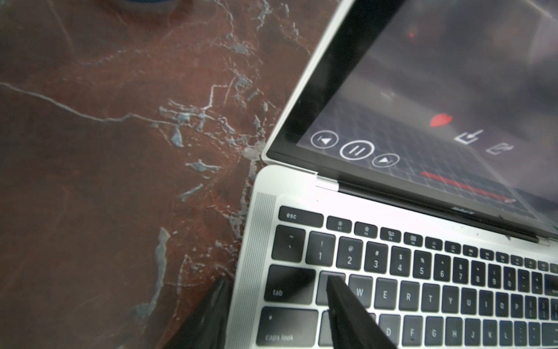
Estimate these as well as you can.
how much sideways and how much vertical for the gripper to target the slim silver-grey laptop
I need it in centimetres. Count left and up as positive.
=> -7.2, +2.9
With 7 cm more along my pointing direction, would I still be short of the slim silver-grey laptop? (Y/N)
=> N.
